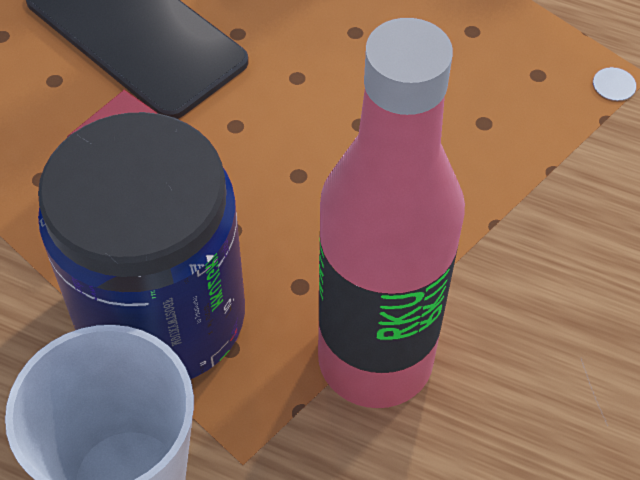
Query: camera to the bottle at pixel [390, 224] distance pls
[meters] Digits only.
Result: 0.439
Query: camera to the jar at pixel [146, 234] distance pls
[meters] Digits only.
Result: 0.479
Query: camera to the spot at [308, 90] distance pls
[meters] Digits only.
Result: 0.679
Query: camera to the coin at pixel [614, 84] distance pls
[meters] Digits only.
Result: 0.681
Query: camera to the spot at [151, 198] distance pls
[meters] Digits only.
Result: 0.489
